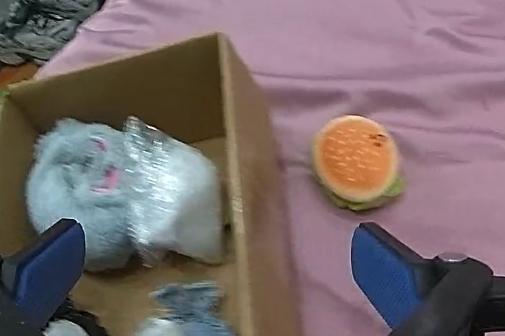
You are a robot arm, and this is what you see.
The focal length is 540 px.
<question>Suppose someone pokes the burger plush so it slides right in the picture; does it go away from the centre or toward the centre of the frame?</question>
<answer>away from the centre</answer>
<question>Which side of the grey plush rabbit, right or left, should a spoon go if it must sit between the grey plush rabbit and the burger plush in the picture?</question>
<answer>right</answer>
